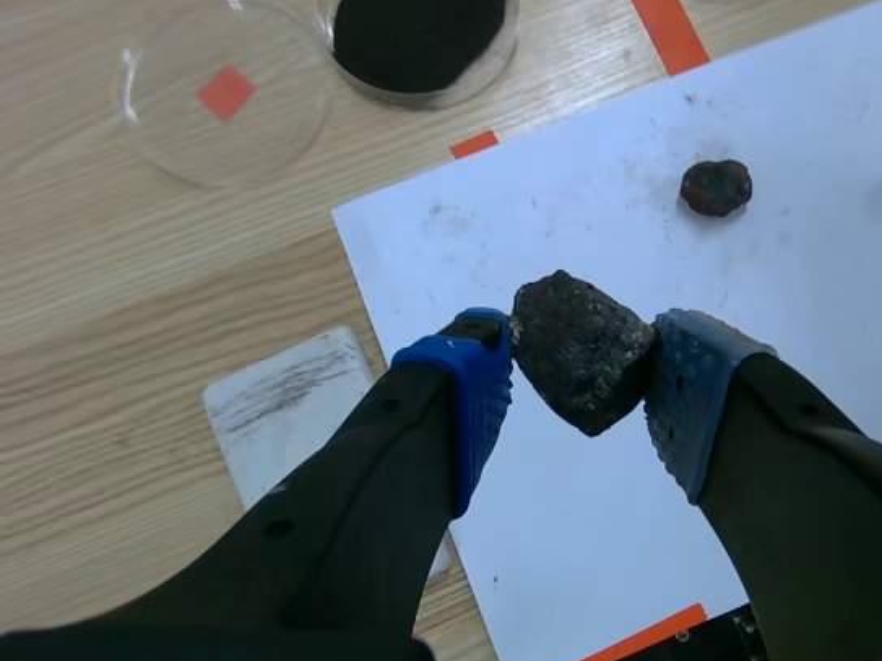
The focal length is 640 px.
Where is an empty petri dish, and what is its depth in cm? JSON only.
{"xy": [218, 91], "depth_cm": 28.2}
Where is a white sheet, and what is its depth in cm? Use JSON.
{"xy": [812, 319], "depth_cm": 25.4}
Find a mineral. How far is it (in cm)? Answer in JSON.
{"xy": [577, 343], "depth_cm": 13.8}
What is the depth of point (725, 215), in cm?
25.7
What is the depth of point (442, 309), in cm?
25.5
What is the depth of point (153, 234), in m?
0.269
